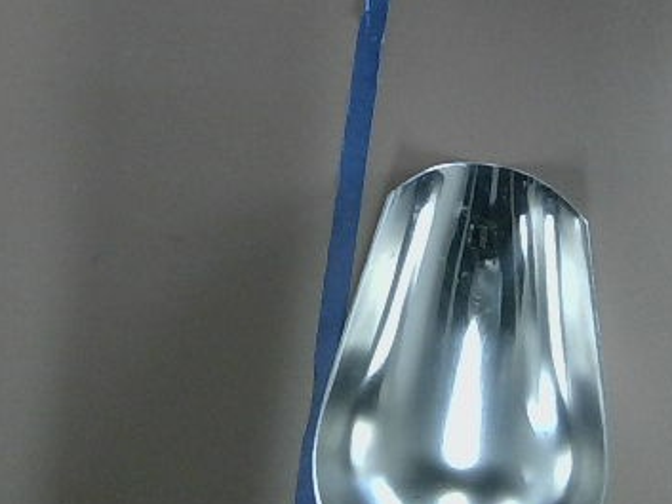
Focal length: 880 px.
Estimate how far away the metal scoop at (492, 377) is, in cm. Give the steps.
Real span: about 9.6 cm
Endpoints: (330, 377), (600, 377)
Span in pixels = 600 - 330 = 270 px
Depth = focal length * real span / span in pixels = 880 * 9.6 / 270 = 31.3 cm
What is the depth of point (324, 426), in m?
0.32
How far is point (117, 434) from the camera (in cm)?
33.9
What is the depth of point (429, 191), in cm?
31.8
